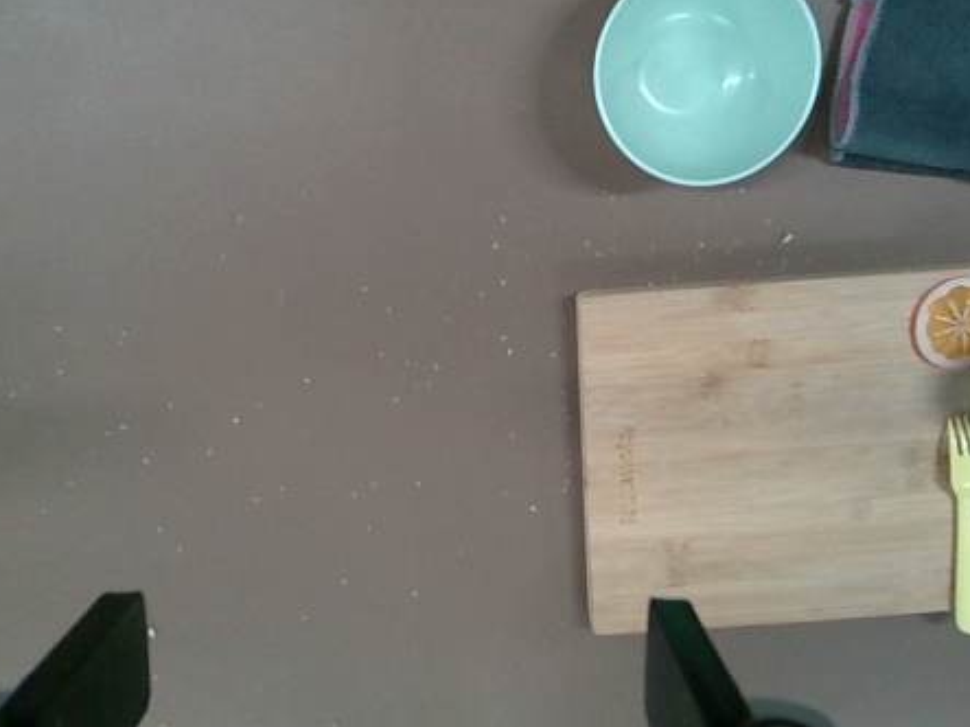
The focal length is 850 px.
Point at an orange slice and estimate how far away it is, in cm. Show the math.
Pixel: (964, 316)
Edges: (961, 277), (961, 366)
Span in pixels = 366 − 277 = 89 px
Real span ≈ 5.6 cm
Depth = focal length × real span / span in pixels = 850 × 5.6 / 89 = 53.5 cm
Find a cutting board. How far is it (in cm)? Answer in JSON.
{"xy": [765, 454], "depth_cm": 53.8}
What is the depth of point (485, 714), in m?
0.607
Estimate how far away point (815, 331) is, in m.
0.518
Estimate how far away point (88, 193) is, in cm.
51.6
